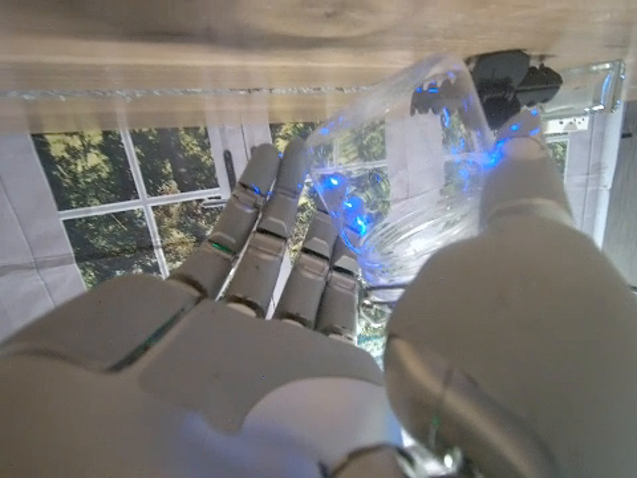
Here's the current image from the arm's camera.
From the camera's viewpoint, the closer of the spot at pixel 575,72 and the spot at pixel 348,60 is the spot at pixel 348,60.
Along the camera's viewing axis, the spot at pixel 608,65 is 9.9 inches out.
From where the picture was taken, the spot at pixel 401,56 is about 8.1 inches away.
